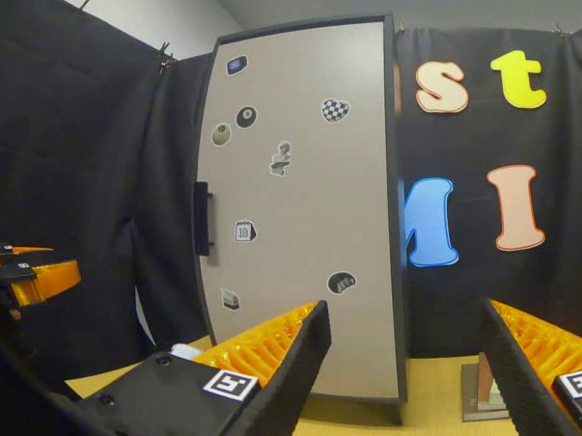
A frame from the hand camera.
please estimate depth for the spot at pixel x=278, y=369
roughly 9.7 cm
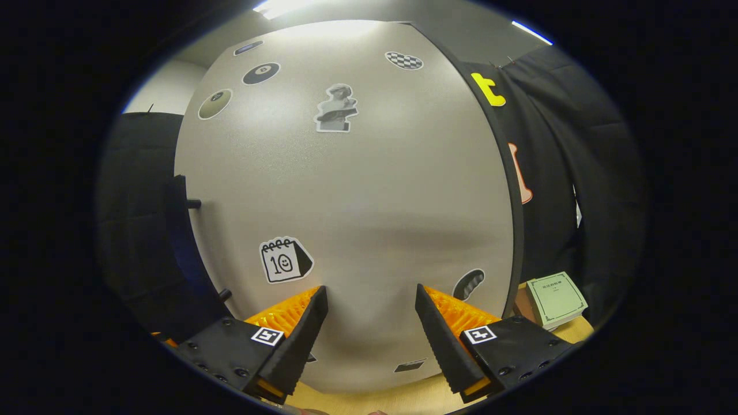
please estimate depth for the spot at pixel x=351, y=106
roughly 15.0 cm
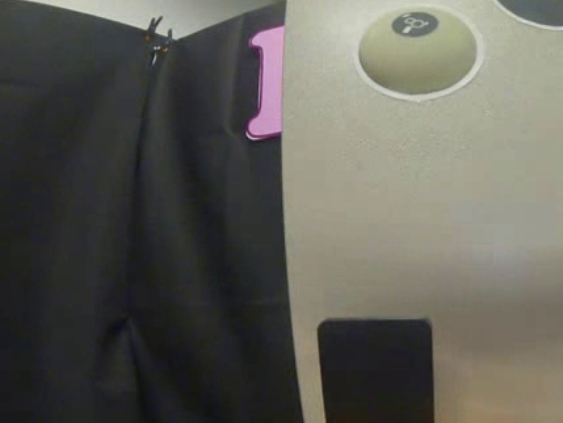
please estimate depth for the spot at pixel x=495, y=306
roughly 11.7 cm
